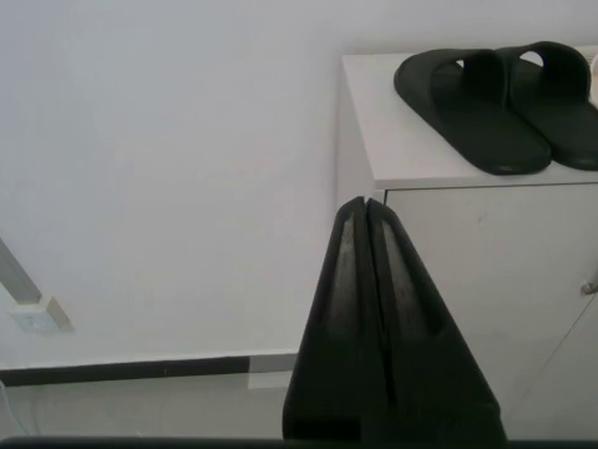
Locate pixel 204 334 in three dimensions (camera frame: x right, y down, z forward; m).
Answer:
(-0.218, 0.258, 0.963)

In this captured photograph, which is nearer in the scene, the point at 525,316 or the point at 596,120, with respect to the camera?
the point at 596,120

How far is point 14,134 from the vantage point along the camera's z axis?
626 mm

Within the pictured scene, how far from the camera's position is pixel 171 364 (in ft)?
3.339

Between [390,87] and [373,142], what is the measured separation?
130mm

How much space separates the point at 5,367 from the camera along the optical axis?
101.1 centimetres

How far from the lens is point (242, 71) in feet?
1.894

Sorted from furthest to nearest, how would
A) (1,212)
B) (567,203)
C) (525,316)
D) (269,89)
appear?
(1,212), (269,89), (525,316), (567,203)

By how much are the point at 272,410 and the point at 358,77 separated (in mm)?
810

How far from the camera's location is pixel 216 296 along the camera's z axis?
87.2 centimetres

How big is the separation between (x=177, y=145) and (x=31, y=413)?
81.4 centimetres

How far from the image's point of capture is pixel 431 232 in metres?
0.355

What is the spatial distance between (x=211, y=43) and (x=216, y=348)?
70.9 cm

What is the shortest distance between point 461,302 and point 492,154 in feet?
0.603

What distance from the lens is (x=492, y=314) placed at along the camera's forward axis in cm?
45.7

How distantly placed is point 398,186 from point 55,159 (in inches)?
22.40

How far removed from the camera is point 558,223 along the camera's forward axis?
0.361m

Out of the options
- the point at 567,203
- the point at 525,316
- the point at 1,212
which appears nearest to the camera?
the point at 567,203

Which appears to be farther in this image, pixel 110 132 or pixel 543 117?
pixel 110 132

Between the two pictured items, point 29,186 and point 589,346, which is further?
point 29,186

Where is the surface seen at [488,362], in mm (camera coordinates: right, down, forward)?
(264, 192, 538)

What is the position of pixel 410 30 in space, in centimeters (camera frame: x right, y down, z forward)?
(15.4, -26.8, 54.8)

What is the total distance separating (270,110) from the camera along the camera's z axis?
24.17 inches
